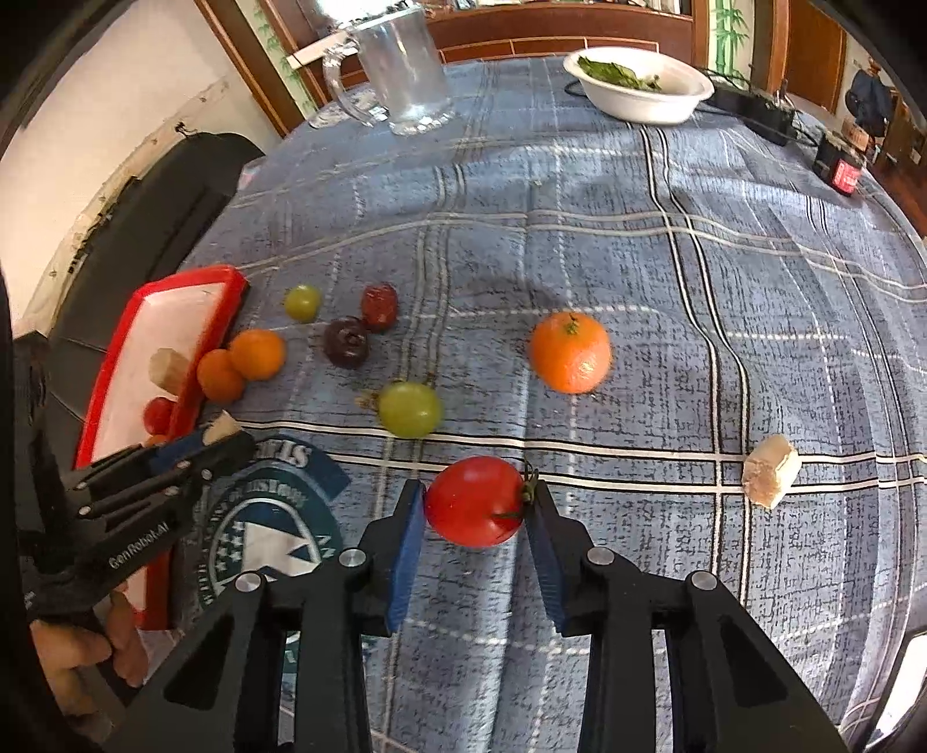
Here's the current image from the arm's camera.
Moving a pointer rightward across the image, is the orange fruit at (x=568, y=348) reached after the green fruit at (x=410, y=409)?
yes
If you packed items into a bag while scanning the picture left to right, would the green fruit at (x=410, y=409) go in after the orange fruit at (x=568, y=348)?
no
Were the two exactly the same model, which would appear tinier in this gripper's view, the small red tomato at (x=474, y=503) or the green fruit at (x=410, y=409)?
the green fruit
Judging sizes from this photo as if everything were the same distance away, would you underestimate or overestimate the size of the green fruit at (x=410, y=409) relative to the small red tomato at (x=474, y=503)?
underestimate
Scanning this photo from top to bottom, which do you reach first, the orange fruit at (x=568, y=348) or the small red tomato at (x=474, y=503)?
the orange fruit
